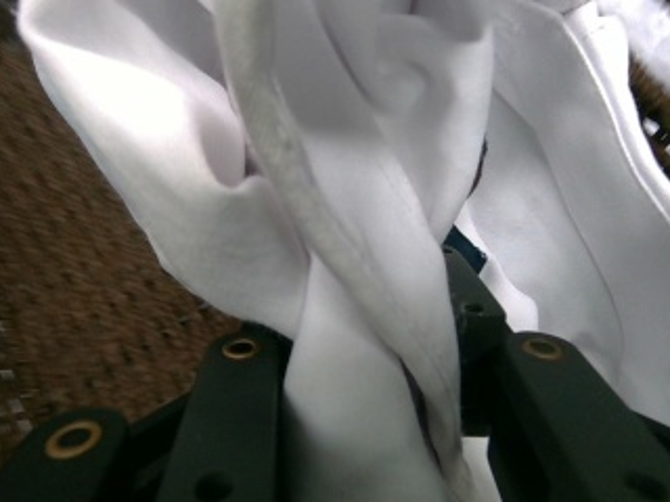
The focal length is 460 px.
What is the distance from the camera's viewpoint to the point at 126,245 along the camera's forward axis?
20.7cm

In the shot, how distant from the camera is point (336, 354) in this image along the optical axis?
0.235 feet

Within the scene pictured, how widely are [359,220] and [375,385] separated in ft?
0.085

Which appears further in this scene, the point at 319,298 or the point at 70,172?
the point at 70,172

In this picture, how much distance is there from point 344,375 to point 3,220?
8.61 inches

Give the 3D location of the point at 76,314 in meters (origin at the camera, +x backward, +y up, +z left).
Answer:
(-0.202, -0.029, 0.118)

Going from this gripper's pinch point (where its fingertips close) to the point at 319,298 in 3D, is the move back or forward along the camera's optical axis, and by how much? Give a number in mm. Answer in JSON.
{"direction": "back", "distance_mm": 38}

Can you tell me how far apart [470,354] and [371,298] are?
2.2 centimetres

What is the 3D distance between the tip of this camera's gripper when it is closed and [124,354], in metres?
0.135

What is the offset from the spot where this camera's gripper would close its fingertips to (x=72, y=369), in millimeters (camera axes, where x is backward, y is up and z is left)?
(-84, -46, 123)

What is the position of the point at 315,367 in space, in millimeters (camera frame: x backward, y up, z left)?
(-71, -18, 3)

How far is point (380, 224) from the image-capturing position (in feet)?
0.246

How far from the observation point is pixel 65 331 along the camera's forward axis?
20.1 cm

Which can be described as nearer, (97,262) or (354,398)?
(354,398)

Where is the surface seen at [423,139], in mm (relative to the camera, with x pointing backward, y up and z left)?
(-82, 20, -16)

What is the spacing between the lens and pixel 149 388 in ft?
0.637

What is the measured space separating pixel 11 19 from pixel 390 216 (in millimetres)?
254

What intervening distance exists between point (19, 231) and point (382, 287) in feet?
0.693

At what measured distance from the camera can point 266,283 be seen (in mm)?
80

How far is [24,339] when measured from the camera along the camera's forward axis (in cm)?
20.2

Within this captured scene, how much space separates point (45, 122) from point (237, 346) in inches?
8.12

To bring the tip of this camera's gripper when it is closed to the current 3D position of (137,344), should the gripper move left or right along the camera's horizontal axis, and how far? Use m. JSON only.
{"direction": "left", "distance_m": 0.093}

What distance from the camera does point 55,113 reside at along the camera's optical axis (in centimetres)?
22.1

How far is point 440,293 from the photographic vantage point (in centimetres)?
7.8
